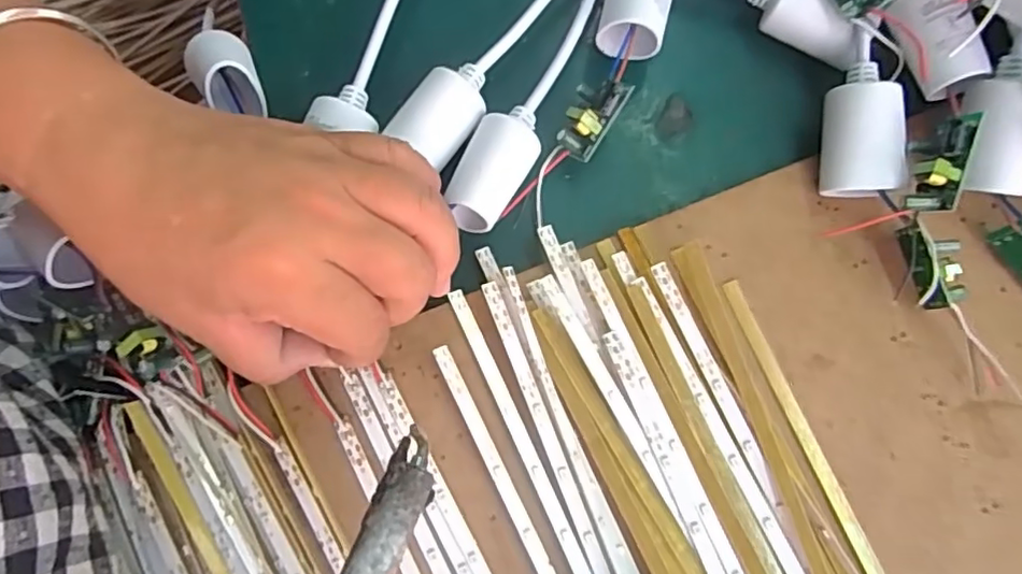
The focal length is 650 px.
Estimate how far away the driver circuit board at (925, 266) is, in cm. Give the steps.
Edges: (914, 223), (940, 309)
Physical span ≈ 3.6 cm
Apparent span = √((940 − 914)² + (309 − 223)²) = 90 px
Depth = focal length × physical span ÷ apparent span = 650 × 3.6 ÷ 90 = 26.0 cm
